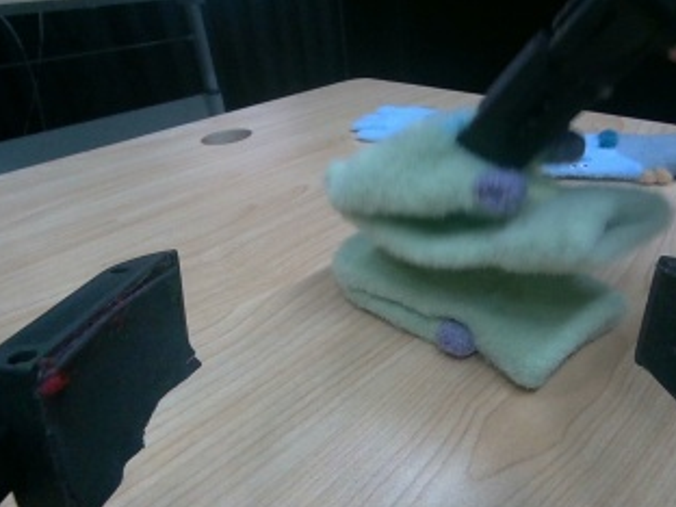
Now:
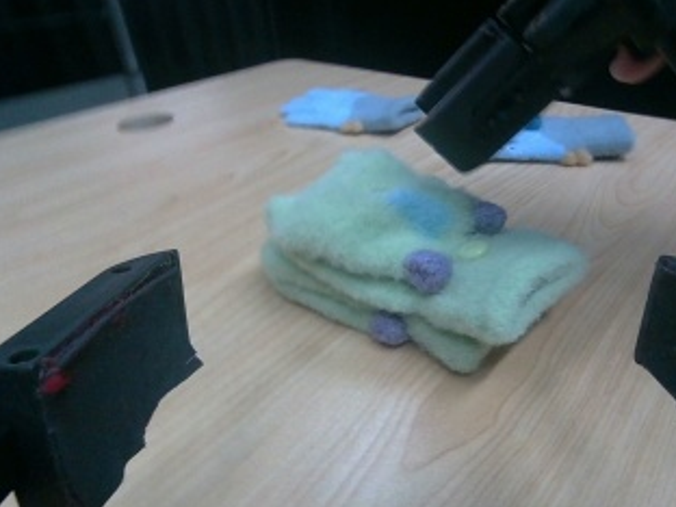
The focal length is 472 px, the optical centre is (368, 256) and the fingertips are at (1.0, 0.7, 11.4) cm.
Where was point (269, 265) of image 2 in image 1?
[341, 273]
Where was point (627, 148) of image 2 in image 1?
out of view
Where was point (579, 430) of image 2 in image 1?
[654, 455]
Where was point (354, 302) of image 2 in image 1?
[422, 312]
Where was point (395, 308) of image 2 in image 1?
[463, 320]
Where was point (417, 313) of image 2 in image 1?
[485, 325]
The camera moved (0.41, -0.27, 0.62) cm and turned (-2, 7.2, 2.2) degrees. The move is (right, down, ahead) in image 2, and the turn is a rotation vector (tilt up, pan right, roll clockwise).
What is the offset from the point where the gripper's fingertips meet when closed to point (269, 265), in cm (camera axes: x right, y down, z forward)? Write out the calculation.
Same point in image 1: (341, 273)
Lens distortion: small
Without the rotation = (341, 273) rotated by (2, -7.2, -2.2) degrees = (281, 259)
Parallax in x = 281 - 269 = 12 px
Pixels from centre = 281 - 368 = -87 px
Depth = (focal length * move right - pixels from centre * move ahead) / parallax = (472 * 0.41 - (-87) * 0.62) / 12 = (193.52 - (-53.94)) / 12 = 247.46 / 12 = 20.6 cm
Right of the camera = (x - centre x) * depth / focal length = (269 - 368) * 20.6 / 472 = -4.3 cm
Down from the camera = (y - centre y) * depth / focal length = (265 - 256) * 20.6 / 472 = 0.4 cm
Offset = (right, down, depth) - fingertips = (-4.3, 0.4, 20.6) - (1.0, 0.7, 11.4) = (-5.3, -0.3, 9.2) cm
If I closed now, would that point be between the fingertips? no
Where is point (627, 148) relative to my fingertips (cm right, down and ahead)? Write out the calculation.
Same point in image 1: out of view, so can't triangulate
Estimated depth ≈ 30.8 cm
Right of the camera = (x - centre x) * depth / focal length = (627 - 368) * 30.8 / 472 = 16.9 cm
Down from the camera = (y - centre y) * depth / focal length = (148 - 256) * 30.8 / 472 = -7.0 cm
Offset = (right, down, depth) - fingertips = (16.9, -7.0, 30.8) - (1.0, 0.7, 11.4) = (15.9, -7.7, 19.4) cm
If I closed now, would that point be between the fingertips? no
